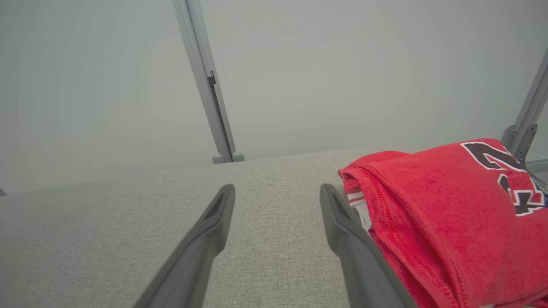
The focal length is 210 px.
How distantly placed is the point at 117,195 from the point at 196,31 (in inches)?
18.78

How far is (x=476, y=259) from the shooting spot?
0.138 m

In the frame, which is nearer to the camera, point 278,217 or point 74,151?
point 278,217

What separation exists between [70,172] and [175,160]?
431mm

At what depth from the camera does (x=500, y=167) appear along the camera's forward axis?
0.687 ft

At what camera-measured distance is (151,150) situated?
0.752 meters

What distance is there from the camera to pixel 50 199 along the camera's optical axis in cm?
39.2

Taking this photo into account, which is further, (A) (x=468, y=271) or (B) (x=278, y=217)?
(B) (x=278, y=217)

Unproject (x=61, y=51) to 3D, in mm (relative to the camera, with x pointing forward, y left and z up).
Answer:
(591, 616, 345)

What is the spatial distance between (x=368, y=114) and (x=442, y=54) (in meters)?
0.250

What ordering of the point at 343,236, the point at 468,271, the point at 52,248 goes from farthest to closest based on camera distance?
the point at 52,248 → the point at 468,271 → the point at 343,236

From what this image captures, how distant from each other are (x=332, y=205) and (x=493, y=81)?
34.94 inches

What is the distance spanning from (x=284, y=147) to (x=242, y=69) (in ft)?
0.914

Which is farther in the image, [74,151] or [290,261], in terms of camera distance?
[74,151]

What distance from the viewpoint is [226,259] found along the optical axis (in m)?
0.217

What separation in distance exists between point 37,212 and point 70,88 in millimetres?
496

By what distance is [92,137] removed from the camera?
72.8 centimetres

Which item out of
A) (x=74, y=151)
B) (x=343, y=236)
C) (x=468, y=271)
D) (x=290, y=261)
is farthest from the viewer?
(x=74, y=151)

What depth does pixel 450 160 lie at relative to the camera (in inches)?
8.46

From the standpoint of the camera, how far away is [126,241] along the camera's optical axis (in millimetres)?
256

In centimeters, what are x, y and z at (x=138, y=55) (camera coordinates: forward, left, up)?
(60.1, 38.3, 33.0)

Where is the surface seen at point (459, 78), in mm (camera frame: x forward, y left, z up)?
(612, -567, 275)

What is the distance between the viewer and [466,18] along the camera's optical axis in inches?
20.94
